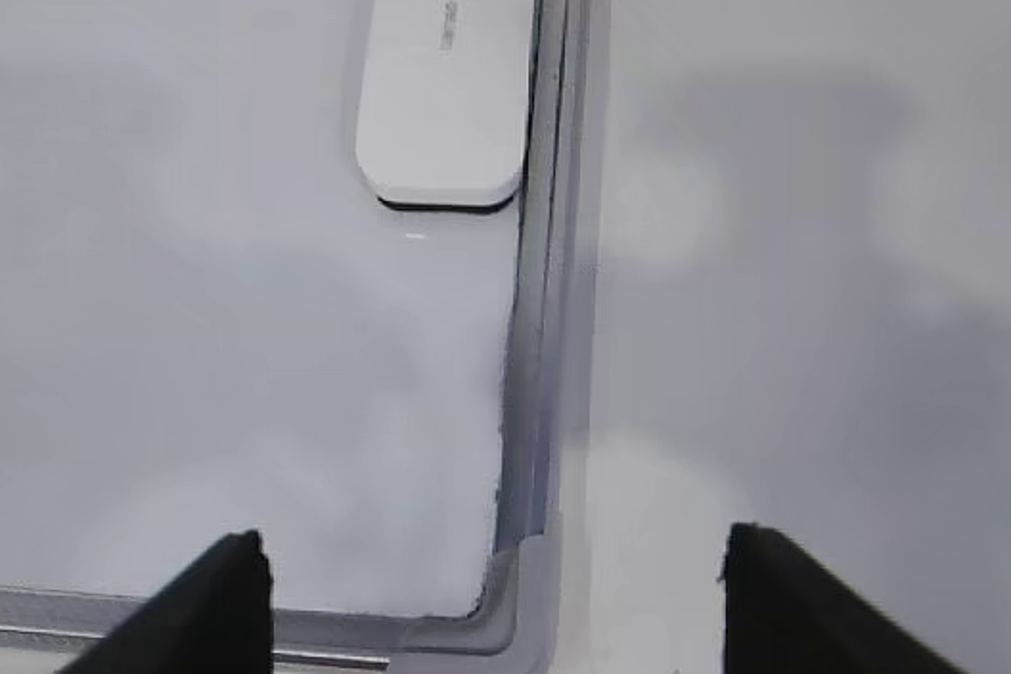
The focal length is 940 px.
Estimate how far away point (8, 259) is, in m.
0.367
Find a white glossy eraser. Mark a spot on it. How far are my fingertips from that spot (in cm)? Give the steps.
Where the fingertips would meet: at (493, 589), depth ≈ 12.1 cm
White glossy eraser: at (449, 52), depth ≈ 37.0 cm
Ahead = object depth − fingertip depth = 37.0 − 12.1 = 24.9 cm
Right of the fingertips ≈ -2.0 cm
Down from the fingertips ≈ -15.8 cm
Straight-line distance = √(ahead² + right² + down²) = √(24.9² + (-2.0)² + (-15.8)²) = 29.6 cm
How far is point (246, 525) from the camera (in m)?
0.321
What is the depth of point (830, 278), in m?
0.355
